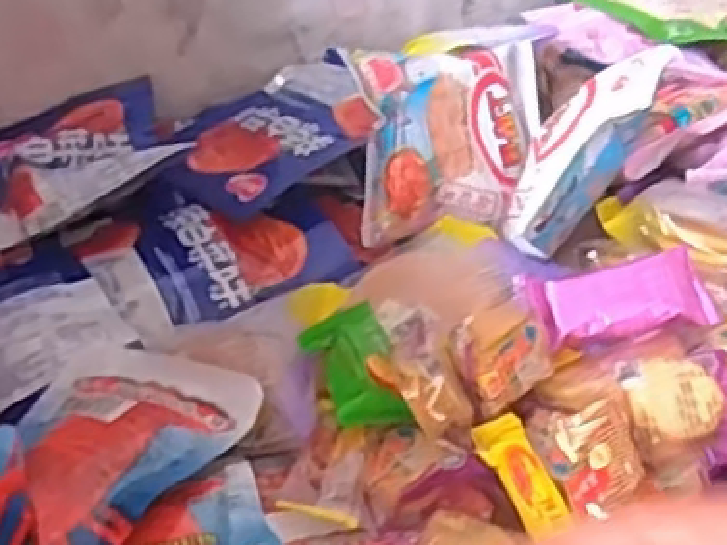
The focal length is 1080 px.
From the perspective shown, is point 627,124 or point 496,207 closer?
point 627,124

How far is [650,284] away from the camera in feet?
1.69

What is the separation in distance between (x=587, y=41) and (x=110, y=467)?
1.289 feet

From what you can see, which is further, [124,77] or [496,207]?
[124,77]

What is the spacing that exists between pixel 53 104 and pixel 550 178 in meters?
0.35

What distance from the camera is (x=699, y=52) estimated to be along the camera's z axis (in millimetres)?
672

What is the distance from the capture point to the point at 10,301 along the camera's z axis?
543mm

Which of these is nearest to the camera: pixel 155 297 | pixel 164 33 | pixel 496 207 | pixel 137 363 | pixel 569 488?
pixel 569 488

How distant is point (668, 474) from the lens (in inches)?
17.51

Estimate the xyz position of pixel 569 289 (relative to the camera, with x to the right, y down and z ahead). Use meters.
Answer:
(0.099, 0.008, 0.520)

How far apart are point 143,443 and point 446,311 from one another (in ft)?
0.55

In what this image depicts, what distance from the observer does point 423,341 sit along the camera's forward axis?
1.522 feet

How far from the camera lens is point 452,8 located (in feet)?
2.48

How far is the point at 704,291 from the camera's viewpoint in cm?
51.8

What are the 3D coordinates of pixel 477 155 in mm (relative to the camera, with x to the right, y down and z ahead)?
(65, -67, 619)

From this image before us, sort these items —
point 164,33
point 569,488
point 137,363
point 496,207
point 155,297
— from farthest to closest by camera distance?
point 164,33
point 496,207
point 155,297
point 137,363
point 569,488

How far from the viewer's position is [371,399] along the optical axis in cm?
46.5

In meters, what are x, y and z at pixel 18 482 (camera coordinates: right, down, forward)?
(-0.126, 0.077, 0.399)

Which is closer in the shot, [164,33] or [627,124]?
[627,124]

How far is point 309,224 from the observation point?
613 millimetres

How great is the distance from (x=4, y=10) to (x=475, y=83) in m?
0.29

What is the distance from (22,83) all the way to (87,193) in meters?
0.15

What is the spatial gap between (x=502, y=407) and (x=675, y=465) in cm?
7.9
